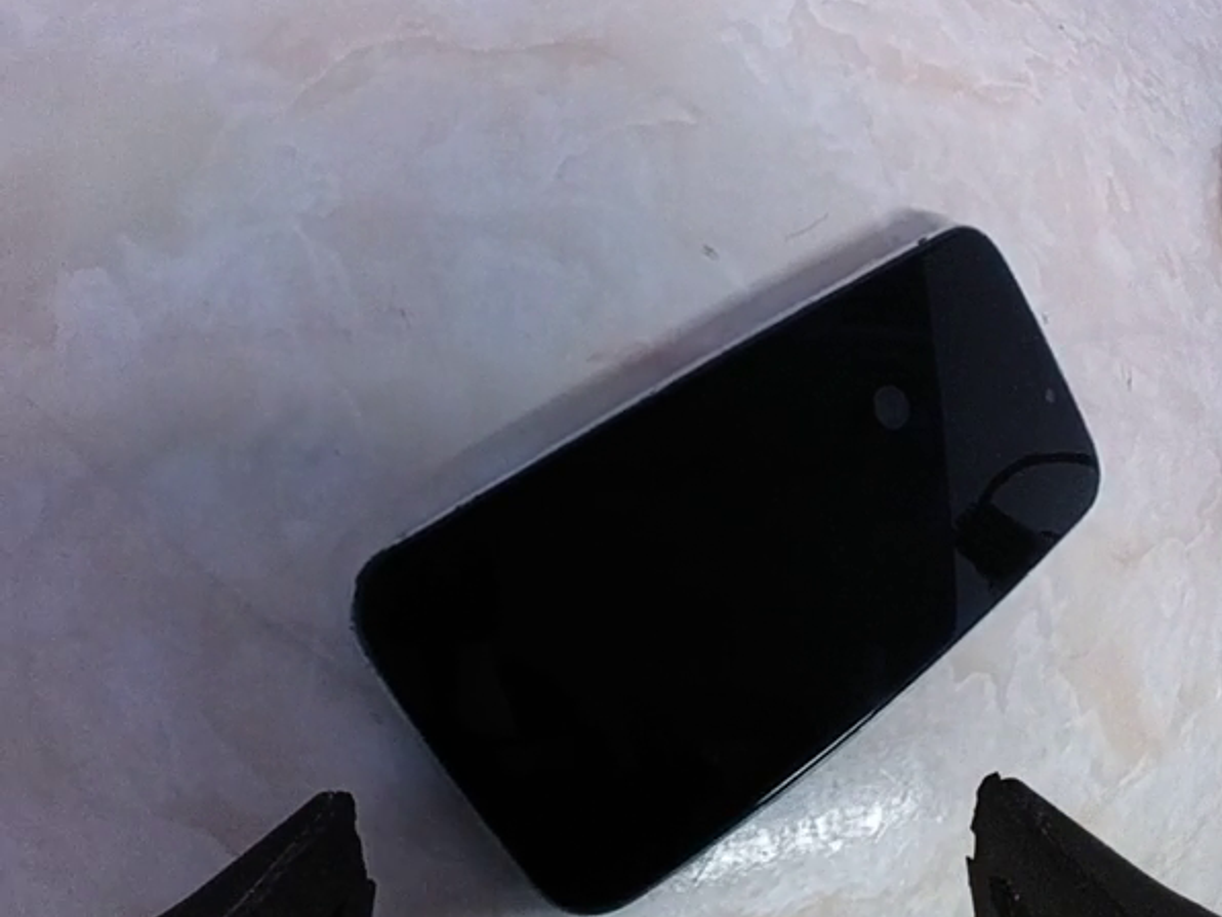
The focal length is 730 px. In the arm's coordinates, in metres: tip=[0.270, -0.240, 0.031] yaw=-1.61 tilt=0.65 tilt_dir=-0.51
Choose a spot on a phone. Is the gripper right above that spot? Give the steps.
Phone: pixel (644, 628)
Going straight down, the gripper lands at: (637, 805)
Gap right in the picture ≈ 0.001 m
Gap up in the picture ≈ 0.029 m
Picture right, in the arm's axes = (cos(yaw), sin(yaw)) = (cos(-1.61), sin(-1.61)) = (-0.039, -0.999)
Picture up, in the arm's axes = (-sin(yaw), cos(yaw)) = (0.999, -0.039)
Move = gap right × picture right + gap up × picture up = 0.001 × (-0.039, -0.999) + 0.029 × (0.999, -0.039) = (0.029, -0.002) m
Target = tip + move = (0.270, -0.240) + (0.029, -0.002) = (0.299, -0.242) m
Distance to move = √(0.029² + (-0.002)²) = 0.029 m
Lined up (within 0.02 m)? 0.029 ≥ 0.02, so no
